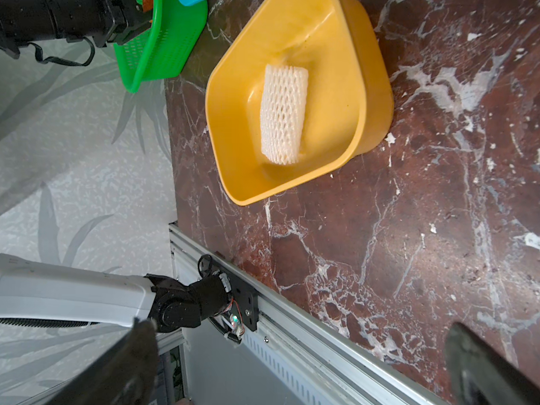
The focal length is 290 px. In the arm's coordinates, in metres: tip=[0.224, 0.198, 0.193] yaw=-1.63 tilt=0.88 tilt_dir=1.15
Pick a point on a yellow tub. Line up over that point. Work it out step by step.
Yellow tub: at (308, 29)
Where the gripper would land: (486, 209)
Gap right in the image ≈ -0.180 m
Gap up in the image ≈ 0.147 m
Image right, in the arm's axes = (cos(yaw), sin(yaw)) = (cos(-1.63), sin(-1.63)) = (-0.059, -0.998)
Image up, in the arm's axes = (-sin(yaw), cos(yaw)) = (0.998, -0.059)
Move = gap right × image right + gap up × image up = -0.180 × (-0.059, -0.998) + 0.147 × (0.998, -0.059) = (0.157, 0.171) m
Goal = tip + move = (0.224, 0.198) + (0.157, 0.171) = (0.381, 0.369) m
Distance to move = √(0.157² + 0.171²) = 0.232 m
Lined up already (within 0.02 m)? 0.232 ≥ 0.02, so no
